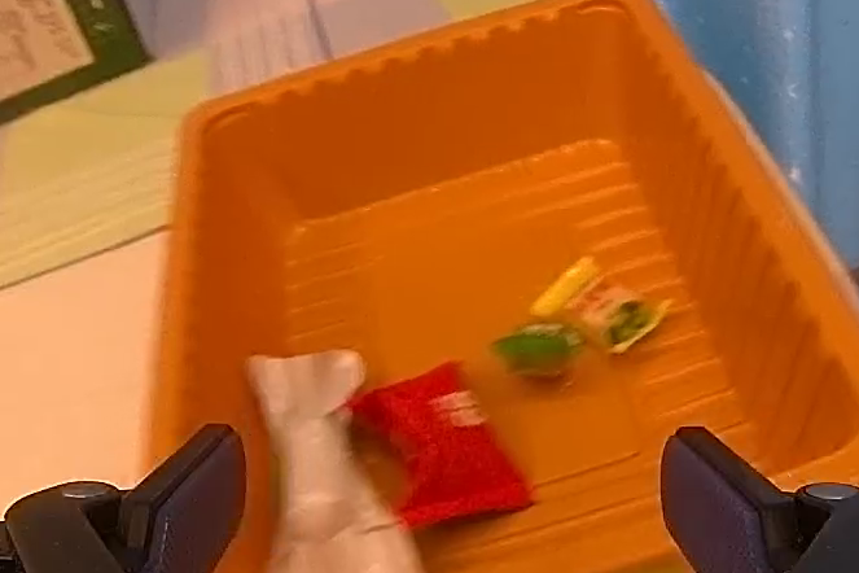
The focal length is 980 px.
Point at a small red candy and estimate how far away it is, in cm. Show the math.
Position in the image: (430, 418)
Edge pixels: (409, 379), (470, 515)
Span in pixels = sqrt((470 - 409)^2 + (515 - 379)^2) = 149 px
True span: about 5.2 cm
Depth = focal length * true span / span in pixels = 980 * 5.2 / 149 = 34.2 cm
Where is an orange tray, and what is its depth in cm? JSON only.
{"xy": [388, 201], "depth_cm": 45.8}
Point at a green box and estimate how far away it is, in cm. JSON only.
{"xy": [27, 3], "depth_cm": 58.0}
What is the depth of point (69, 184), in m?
0.545
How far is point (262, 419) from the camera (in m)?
0.348
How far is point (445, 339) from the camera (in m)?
0.389
